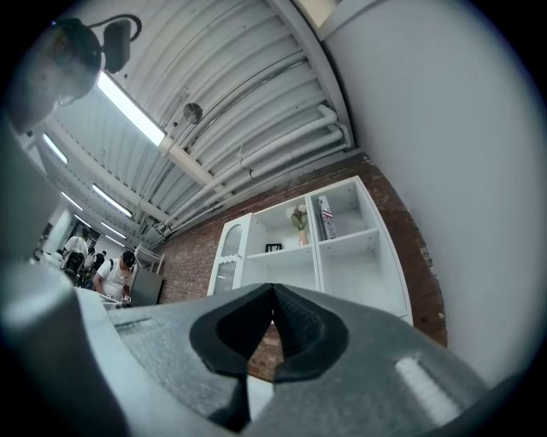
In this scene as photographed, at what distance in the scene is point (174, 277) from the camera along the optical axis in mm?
1813

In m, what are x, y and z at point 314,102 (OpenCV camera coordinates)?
(0.418, -1.213, 1.064)

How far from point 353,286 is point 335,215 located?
18.08 inches

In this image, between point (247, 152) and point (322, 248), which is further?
point (247, 152)

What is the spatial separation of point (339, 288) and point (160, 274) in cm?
360.3

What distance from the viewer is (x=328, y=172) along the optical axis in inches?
47.67

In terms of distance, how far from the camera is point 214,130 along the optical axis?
4.387ft

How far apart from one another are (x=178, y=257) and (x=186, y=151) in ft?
6.327

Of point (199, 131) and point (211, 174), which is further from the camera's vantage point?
point (211, 174)

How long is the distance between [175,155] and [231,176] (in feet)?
2.911

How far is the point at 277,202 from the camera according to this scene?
1386mm

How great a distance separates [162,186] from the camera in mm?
2099

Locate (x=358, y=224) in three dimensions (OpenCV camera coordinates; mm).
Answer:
(517, 45, 712)

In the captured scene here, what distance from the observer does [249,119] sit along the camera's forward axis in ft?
4.108

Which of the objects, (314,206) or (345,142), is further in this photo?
(345,142)

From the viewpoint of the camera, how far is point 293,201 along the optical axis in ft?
2.607

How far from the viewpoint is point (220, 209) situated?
2052mm

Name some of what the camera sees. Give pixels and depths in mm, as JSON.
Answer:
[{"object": "book", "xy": [326, 218], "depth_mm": 596}]
